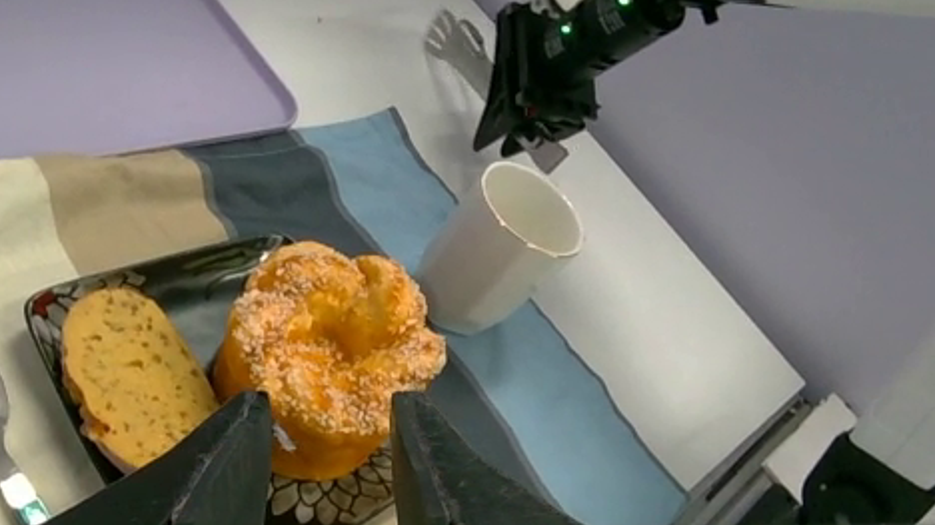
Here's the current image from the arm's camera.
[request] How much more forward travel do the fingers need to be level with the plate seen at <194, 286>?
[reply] About 0.233 m.
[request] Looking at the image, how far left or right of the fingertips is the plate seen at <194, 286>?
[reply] Left: 0.092 m.
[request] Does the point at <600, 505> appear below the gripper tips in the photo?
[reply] Yes.
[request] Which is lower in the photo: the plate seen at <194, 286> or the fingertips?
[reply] The fingertips.
